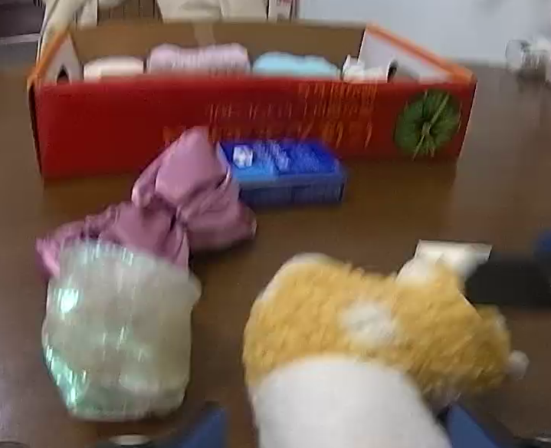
depth of the spot at pixel (161, 116) = 14.6 inches
the spot at pixel (114, 413)–the spot at pixel (161, 116) distance = 9.0 inches
z offset the spot at pixel (129, 28) from the spot at pixel (355, 228) = 7.9 inches
sensor-to-spot at pixel (315, 229) distance = 13.4 inches
front-most of the spot at pixel (114, 413), the spot at pixel (493, 245) = the spot at pixel (114, 413)
the spot at pixel (513, 94) depth from viewpoint = 26.9 inches
distance from the spot at pixel (315, 229) to the spot at pixel (493, 245) = 4.5 inches
